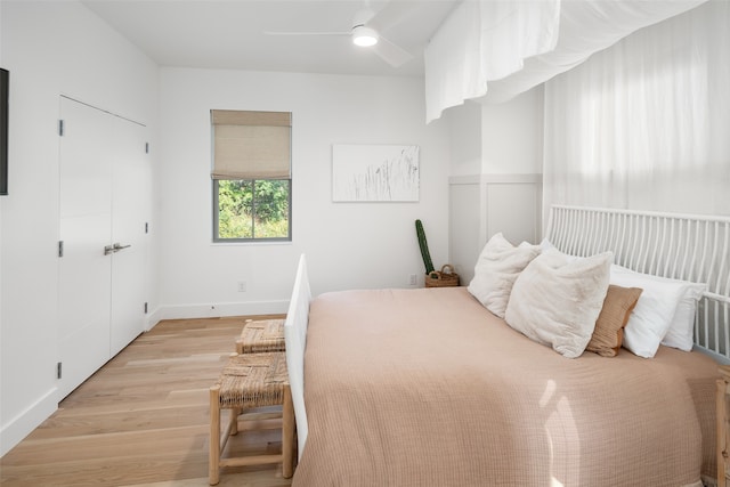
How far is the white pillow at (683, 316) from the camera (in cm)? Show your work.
Endpoints: (693, 282), (676, 348)
Physical size ≈ 32.1 cm
Apparent size = √((693 − 676)² + (348 − 282)²) = 68 px
Focal length ≈ 410 px
Distance from the camera = focal length × physical size ÷ apparent size = 410 × 32.1 ÷ 68 = 193.5 cm
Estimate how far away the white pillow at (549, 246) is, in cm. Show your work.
Endpoints: (542, 239), (578, 259)
Physical size ≈ 30.0 cm
Apparent size = √((578 − 542)² + (259 − 239)²) = 41 px
Distance from the camera = focal length × physical size ÷ apparent size = 410 × 30.0 ÷ 41 = 300.0 cm
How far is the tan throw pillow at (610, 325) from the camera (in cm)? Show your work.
Endpoints: (626, 287), (600, 355)
Physical size ≈ 33.6 cm
Apparent size = √((626 − 600)² + (355 − 287)²) = 73 px
Distance from the camera = focal length × physical size ÷ apparent size = 410 × 33.6 ÷ 73 = 188.7 cm
